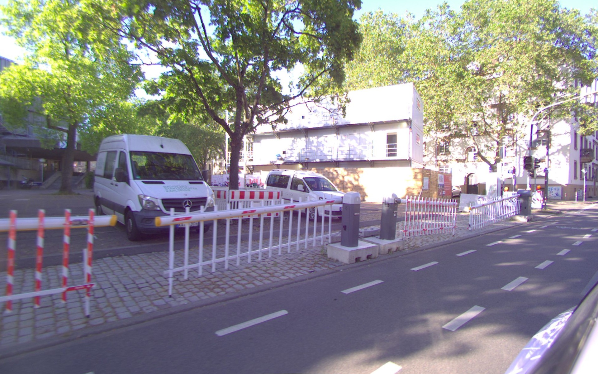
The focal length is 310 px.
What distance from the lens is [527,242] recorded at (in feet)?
28.2

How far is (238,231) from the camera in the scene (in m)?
8.70

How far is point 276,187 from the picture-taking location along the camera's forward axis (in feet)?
44.1

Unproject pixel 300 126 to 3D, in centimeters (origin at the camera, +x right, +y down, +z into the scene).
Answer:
(47, -497, 2799)

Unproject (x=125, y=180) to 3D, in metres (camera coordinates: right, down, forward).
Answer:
(-4.06, -0.07, 7.44)

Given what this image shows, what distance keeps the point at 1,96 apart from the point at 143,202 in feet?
51.8

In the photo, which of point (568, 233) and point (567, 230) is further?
point (567, 230)

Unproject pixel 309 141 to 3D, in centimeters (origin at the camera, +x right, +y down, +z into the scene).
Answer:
(127, -365, 2759)

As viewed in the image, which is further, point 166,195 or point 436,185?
point 436,185

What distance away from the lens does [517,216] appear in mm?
14968

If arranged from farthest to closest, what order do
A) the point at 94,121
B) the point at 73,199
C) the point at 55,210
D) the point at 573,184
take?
the point at 573,184
the point at 94,121
the point at 73,199
the point at 55,210

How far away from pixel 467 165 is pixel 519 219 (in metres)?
28.2

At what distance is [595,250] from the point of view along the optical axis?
7.53 metres

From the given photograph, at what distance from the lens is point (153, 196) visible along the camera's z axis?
686cm

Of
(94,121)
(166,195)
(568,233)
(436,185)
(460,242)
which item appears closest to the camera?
(166,195)

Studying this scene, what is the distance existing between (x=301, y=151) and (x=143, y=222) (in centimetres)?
2181

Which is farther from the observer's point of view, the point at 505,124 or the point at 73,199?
the point at 505,124

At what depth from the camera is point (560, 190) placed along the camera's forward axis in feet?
107

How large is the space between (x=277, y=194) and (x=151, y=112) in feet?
16.0

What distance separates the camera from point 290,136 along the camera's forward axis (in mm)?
28565

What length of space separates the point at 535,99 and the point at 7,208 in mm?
41450

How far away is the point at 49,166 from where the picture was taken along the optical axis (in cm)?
4027

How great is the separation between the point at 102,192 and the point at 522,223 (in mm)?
16127
